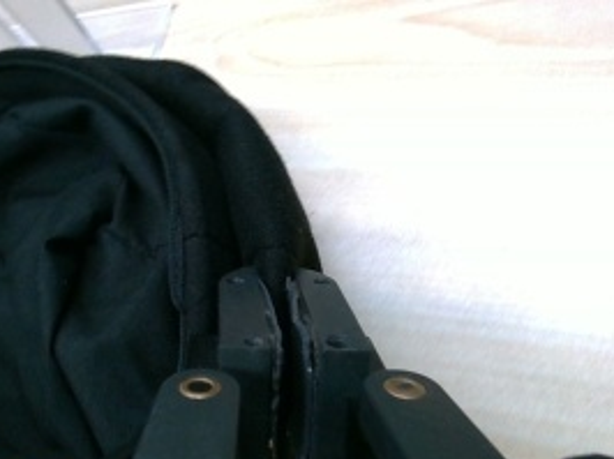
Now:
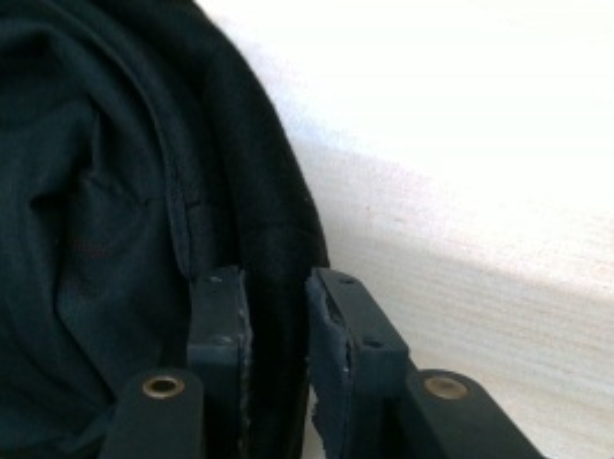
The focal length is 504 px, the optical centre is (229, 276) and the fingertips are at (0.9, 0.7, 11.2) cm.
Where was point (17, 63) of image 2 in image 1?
[62, 137]
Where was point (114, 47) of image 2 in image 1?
[137, 108]
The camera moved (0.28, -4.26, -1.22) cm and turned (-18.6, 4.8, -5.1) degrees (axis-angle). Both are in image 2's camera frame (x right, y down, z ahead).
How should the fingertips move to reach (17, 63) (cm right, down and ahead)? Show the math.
In image 1: (62, 137)
Lens distortion: small
With the camera's turn undone = (62, 137) rotated by (18.6, -4.8, 5.1) degrees = (4, -94)
Shift in y = -94 - 63 = -157 px
Pixels from centre = -94 - 276 = -370 px
Depth = (focal length × move down - pixels from centre × move ahead) / shift = (504 × (-4.26) - (-370) × (-1.22)) / (-157) = (-2147.04 - 451.4) / (-157) = -2598.44 / (-157) = 16.6 cm
Right of the camera = (x - centre x) × depth / focal length = (17 - 229) × 16.6 / 504 = -7.0 cm
Down from the camera = (y - centre y) × depth / focal length = (63 - 276) × 16.6 / 504 = -7.0 cm
From the fingertips = (right, down, depth) - fingertips = (-7.0, -7.0, 16.6) - (0.9, 0.7, 11.2) = (-7.9, -7.7, 5.4) cm
Would closing now pinch that exact spot? no
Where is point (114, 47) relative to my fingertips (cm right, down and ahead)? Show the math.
In image 1: (137, 108)
Lens distortion: small
With the camera's turn undone = (137, 108) rotated by (18.6, -4.8, 5.1) degrees = (97, -123)
Shift in y = -123 - 47 = -170 px
Pixels from centre = -123 - 276 = -399 px
Depth = (focal length × move down - pixels from centre × move ahead) / shift = (504 × (-4.26) - (-399) × (-1.22)) / (-170) = (-2147.04 - 486.78) / (-170) = -2633.82 / (-170) = 15.5 cm
Right of the camera = (x - centre x) × depth / focal length = (114 - 229) × 15.5 / 504 = -3.5 cm
Down from the camera = (y - centre y) × depth / focal length = (47 - 276) × 15.5 / 504 = -7.0 cm
From the fingertips = (right, down, depth) - fingertips = (-3.5, -7.0, 15.5) - (0.9, 0.7, 11.2) = (-4.4, -7.7, 4.3) cm
Would closing now pinch that exact spot? no
